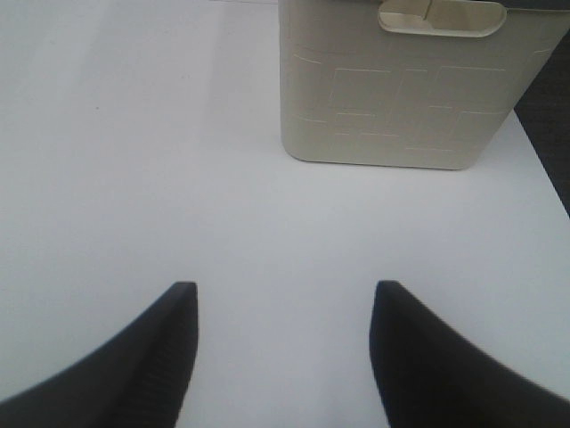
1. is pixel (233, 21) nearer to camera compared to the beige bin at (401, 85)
no
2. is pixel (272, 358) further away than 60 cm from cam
no
